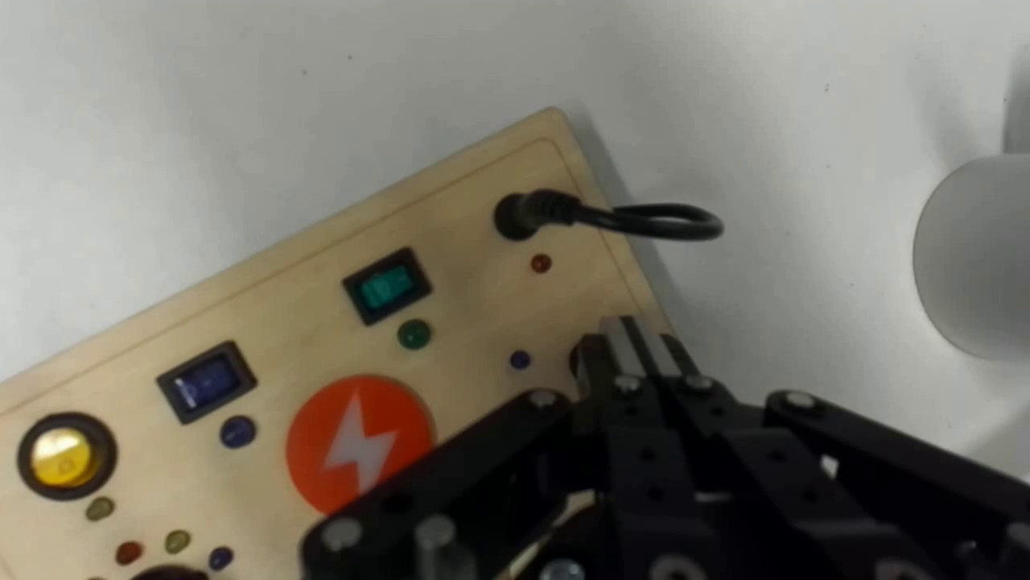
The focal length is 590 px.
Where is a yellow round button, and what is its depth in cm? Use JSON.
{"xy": [66, 461], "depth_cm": 15.0}
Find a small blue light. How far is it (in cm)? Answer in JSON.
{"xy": [520, 359], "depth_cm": 17.0}
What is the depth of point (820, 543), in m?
0.08
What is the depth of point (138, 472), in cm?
15.5
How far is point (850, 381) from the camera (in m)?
0.22
